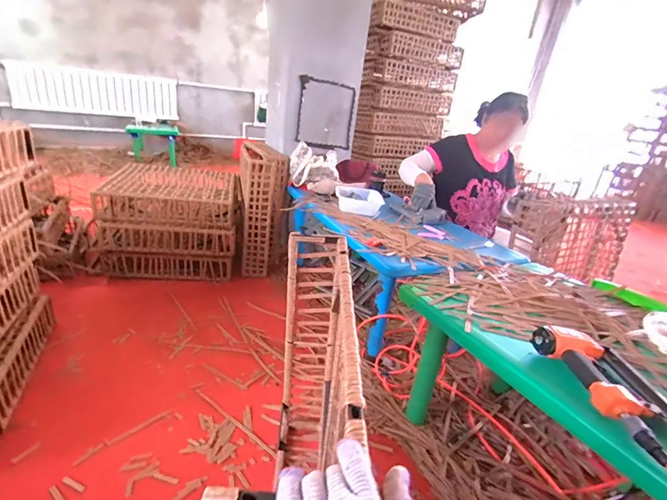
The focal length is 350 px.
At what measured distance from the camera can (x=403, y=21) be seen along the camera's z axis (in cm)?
219.9

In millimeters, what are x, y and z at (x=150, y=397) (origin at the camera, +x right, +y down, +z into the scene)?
(-593, 475, 1096)

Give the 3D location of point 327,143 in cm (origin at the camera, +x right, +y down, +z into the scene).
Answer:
(-3.9, -62.4, 209.5)

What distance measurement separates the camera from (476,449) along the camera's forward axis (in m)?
1.04

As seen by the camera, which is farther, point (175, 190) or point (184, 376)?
point (175, 190)

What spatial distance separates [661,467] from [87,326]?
1.73m

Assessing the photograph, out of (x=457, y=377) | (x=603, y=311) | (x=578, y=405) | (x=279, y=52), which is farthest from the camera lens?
(x=279, y=52)

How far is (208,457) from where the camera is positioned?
3.043 feet

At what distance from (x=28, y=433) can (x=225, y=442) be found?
0.54 metres

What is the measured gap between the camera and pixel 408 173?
5.664 ft

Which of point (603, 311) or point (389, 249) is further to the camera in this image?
point (389, 249)

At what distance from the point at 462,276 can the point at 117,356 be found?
1.22 metres

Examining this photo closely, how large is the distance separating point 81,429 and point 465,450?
43.59 inches

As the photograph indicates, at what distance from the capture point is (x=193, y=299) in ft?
5.41

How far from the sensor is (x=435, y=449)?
1.00 m

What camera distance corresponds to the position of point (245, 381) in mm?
1227

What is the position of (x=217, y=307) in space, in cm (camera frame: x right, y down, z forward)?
(-54.5, 27.1, 161.6)

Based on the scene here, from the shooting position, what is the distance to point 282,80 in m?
1.92

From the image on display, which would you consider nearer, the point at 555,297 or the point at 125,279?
the point at 555,297

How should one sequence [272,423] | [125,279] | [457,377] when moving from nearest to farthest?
1. [272,423]
2. [457,377]
3. [125,279]

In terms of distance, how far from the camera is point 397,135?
8.046ft

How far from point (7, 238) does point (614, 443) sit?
150.2cm

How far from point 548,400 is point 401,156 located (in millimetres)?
2101
